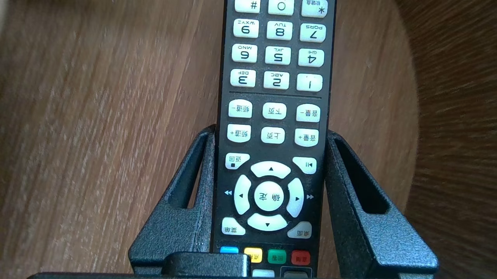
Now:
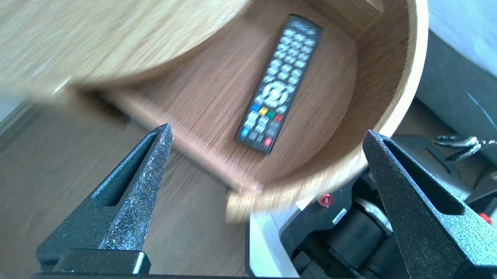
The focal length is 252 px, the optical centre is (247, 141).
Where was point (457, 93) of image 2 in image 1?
out of view
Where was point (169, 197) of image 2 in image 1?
hidden
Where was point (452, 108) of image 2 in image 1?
out of view
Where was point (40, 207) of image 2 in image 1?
out of view
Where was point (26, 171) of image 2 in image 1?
out of view
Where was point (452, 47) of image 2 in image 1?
out of view
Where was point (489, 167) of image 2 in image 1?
out of view
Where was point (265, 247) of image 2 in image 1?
out of view
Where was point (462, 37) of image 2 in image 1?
out of view
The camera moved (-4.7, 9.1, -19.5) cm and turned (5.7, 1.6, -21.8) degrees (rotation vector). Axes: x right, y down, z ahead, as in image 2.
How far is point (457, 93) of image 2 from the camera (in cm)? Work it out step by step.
In image 1: out of view, so can't triangulate
Estimated depth ≈ 61.7 cm
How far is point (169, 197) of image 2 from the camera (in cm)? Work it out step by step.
In image 1: hidden, so can't triangulate
Estimated depth ≈ 81.2 cm
